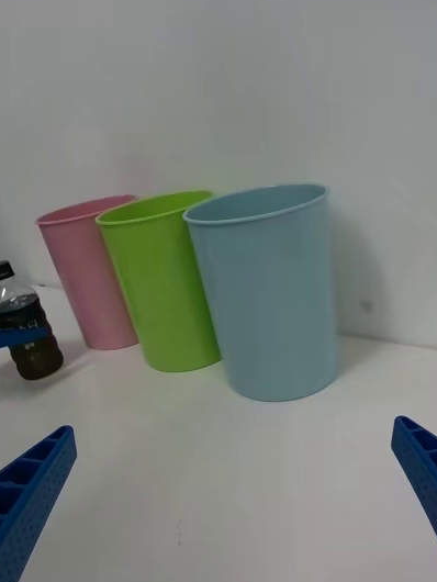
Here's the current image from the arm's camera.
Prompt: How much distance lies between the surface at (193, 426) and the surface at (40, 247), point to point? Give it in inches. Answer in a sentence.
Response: The estimated distance from the surface at (40, 247) to the surface at (193, 426) is 28.1 in.

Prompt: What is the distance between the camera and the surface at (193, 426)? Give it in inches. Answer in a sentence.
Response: The z-distance from the camera to the surface at (193, 426) is 19.2 in.

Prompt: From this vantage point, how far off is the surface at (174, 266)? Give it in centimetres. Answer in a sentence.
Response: The surface at (174, 266) appears at a camera distance of 54.1 cm.

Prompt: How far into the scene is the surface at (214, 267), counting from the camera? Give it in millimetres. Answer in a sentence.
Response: The surface at (214, 267) sits 460 mm from the camera.

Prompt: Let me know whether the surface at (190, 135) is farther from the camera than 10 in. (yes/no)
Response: Yes.

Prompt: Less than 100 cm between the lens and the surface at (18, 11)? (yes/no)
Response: Yes.

